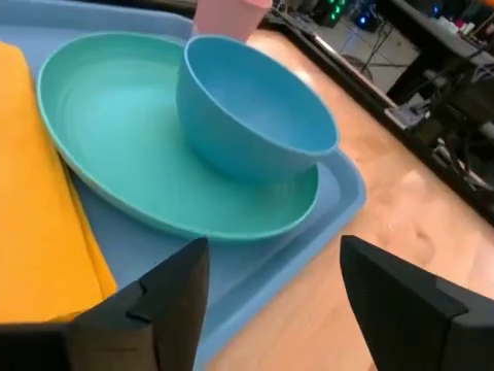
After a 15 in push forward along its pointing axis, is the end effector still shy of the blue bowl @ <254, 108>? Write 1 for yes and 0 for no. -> 0
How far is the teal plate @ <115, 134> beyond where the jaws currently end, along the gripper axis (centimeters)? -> 17 cm
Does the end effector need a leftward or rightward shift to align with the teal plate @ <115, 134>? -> left
